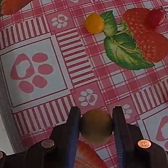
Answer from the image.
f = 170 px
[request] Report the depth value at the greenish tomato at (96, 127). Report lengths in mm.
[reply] Close to 110 mm.
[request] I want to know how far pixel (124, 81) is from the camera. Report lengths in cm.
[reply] About 18 cm from the camera.
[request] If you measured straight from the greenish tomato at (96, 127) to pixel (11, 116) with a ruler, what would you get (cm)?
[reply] About 9 cm.
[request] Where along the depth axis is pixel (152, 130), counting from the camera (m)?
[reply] 0.17 m or so.
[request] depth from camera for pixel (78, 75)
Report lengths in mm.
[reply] 177 mm, roughly.
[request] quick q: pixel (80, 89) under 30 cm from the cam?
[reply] Yes
